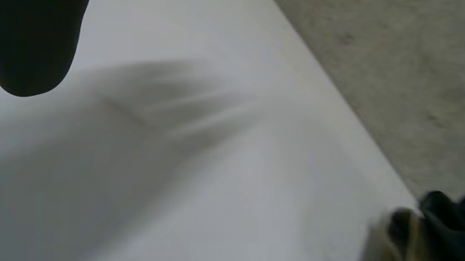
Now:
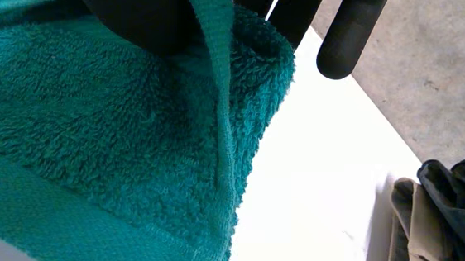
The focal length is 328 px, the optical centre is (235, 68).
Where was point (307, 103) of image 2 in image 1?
[296, 117]
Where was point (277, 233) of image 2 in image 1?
[241, 245]
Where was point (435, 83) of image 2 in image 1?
[439, 119]
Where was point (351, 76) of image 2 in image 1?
[348, 105]
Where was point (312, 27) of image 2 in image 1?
[310, 51]
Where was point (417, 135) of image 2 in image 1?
[417, 177]
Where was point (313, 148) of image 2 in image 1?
[299, 162]
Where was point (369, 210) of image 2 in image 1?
[359, 244]
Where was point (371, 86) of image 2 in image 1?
[368, 118]
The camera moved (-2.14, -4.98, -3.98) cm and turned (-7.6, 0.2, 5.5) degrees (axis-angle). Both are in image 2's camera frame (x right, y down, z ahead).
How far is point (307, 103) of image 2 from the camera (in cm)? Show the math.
Same point in image 1: (296, 117)
Lens distortion: small
With the camera's turn undone = (296, 117) rotated by (7.6, -0.2, -5.5) degrees = (297, 67)
Shift in y = 67 − 103 = -36 px
Pixels from centre = 67 − 68 = -1 px
Depth = (focal length × move down − pixels from centre × move ahead) ÷ shift = (328 × (-4.98) − (-1) × (-3.98)) ÷ (-36) = (-1633.44 − 3.98) ÷ (-36) = -1637.42 ÷ (-36) = 45.5 cm
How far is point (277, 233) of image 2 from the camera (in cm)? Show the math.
Same point in image 1: (241, 245)
Lens distortion: small
With the camera's turn undone = (241, 245) rotated by (7.6, -0.2, -5.5) degrees = (253, 191)
Shift in y = 191 − 233 = -42 px
Pixels from centre = 191 − 68 = 123 px
Depth = (focal length × move down − pixels from centre × move ahead) ÷ shift = (328 × (-4.98) − 123 × (-3.98)) ÷ (-42) = (-1633.44 − (-489.54)) ÷ (-42) = -1143.9 ÷ (-42) = 27.2 cm
